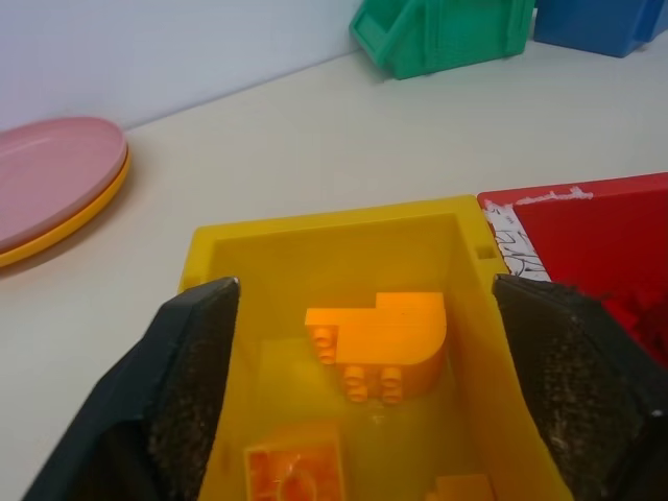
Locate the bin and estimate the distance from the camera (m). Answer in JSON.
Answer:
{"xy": [323, 235], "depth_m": 0.190}

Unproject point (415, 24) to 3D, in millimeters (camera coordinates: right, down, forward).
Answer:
(84, -237, 427)

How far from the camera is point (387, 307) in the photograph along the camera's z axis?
0.199m

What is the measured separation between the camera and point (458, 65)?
48.0 centimetres

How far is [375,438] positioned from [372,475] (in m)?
0.016

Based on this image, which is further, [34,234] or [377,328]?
[34,234]

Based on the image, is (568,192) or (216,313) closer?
(216,313)

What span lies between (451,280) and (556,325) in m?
0.121

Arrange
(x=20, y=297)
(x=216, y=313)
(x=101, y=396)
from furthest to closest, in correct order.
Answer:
(x=20, y=297) > (x=216, y=313) > (x=101, y=396)

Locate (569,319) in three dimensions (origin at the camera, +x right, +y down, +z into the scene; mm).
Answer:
(41, 12, 72)

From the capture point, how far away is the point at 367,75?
513mm

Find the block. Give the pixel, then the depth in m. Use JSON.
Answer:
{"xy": [382, 340], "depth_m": 0.188}

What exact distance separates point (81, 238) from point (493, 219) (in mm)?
330

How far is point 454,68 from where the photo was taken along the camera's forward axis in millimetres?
485

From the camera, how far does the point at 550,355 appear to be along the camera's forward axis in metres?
0.077

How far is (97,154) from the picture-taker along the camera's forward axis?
1.402 ft

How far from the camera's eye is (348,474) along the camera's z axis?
0.174m

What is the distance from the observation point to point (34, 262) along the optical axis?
0.335m

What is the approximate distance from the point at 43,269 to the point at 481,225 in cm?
33.2
